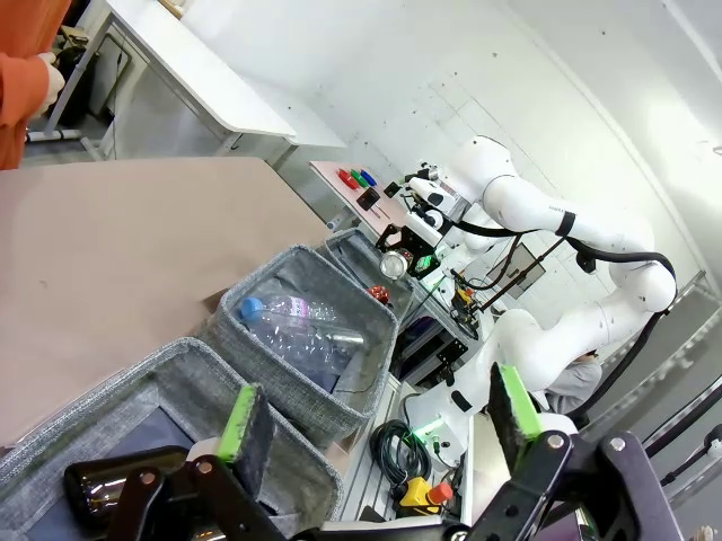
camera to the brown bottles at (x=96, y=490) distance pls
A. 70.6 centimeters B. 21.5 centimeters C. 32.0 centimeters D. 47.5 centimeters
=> B.
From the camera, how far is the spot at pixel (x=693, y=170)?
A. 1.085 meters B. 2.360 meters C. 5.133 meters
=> B.
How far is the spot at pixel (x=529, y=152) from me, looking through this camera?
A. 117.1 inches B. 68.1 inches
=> A.
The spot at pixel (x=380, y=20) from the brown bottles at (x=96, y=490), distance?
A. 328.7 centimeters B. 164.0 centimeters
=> A.
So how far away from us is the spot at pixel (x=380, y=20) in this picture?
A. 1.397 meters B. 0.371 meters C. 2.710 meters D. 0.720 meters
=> C.
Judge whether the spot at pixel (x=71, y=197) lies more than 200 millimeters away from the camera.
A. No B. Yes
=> B.
